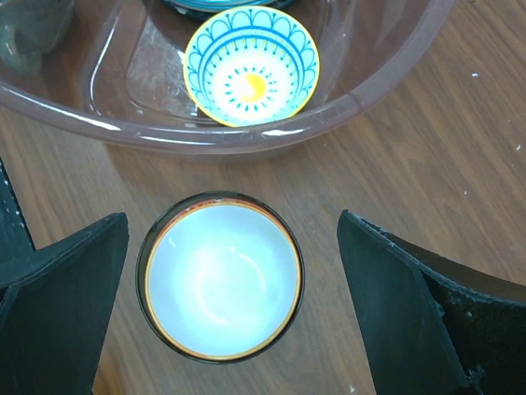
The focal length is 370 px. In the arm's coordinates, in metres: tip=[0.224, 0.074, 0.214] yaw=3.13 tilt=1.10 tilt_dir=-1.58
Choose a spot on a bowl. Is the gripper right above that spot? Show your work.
Bowl: at (220, 268)
Going straight down, the gripper lands at: (236, 240)
Error right in the image ≈ -0.013 m
Error up in the image ≈ -0.022 m
Image right, in the arm's axes = (cos(yaw), sin(yaw)) = (cos(3.13), sin(3.13)) = (-1.000, 0.012)
Image up, in the arm's axes = (-sin(yaw), cos(yaw)) = (-0.012, -1.000)
Move = error right × image right + error up × image up = -0.013 × (-1.000, 0.012) + (-0.022) × (-0.012, -1.000) = (0.013, 0.022) m
Goal = tip + move = (0.224, 0.074) + (0.013, 0.022) = (0.237, 0.096) m
Distance to move = √(0.013² + 0.022²) = 0.026 m
Lined up (within 0.02 m)? 0.026 ≥ 0.02, so no
